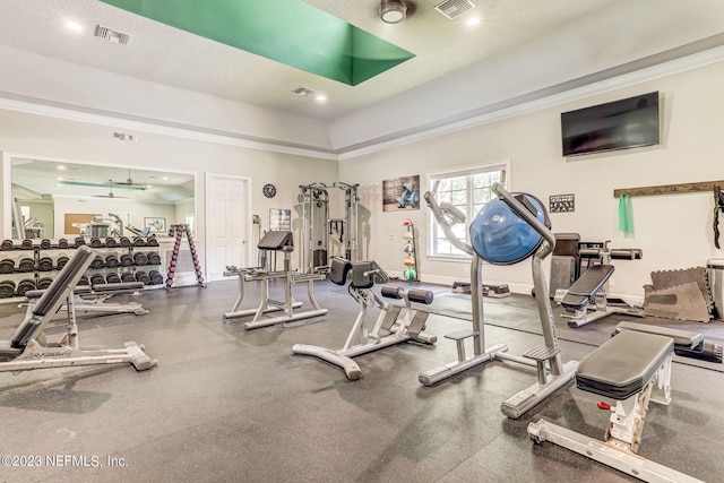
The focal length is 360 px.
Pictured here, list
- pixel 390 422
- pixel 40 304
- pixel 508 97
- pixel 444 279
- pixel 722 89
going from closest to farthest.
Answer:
1. pixel 390 422
2. pixel 40 304
3. pixel 722 89
4. pixel 508 97
5. pixel 444 279

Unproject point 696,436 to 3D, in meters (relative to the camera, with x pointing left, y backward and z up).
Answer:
(-1.79, -1.92, -1.04)

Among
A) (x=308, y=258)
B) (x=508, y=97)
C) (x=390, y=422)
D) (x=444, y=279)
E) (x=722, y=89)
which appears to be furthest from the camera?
(x=308, y=258)

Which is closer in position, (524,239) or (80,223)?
(524,239)

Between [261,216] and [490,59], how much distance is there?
567 cm

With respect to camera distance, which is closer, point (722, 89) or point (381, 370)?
point (381, 370)

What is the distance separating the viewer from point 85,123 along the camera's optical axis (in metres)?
6.36

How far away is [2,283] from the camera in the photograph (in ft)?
18.3

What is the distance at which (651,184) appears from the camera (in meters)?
4.83

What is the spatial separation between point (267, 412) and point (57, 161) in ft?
21.4

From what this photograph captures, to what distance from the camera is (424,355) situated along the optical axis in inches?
128

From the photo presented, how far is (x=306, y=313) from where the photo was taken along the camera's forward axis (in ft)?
15.1

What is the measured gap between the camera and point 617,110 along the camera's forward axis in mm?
5023

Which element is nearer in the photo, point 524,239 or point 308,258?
point 524,239

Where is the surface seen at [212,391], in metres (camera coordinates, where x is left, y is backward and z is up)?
(1.06, -2.54, -1.06)

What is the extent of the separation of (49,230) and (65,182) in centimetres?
87

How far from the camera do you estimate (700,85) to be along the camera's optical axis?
447 cm

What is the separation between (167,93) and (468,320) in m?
6.35

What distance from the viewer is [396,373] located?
2.83 meters

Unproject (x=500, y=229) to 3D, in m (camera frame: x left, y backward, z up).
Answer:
(-0.90, -2.33, 0.08)

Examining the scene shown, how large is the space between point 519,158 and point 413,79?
229 cm

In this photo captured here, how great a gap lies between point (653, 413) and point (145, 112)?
7816 millimetres

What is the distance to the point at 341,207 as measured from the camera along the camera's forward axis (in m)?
9.64
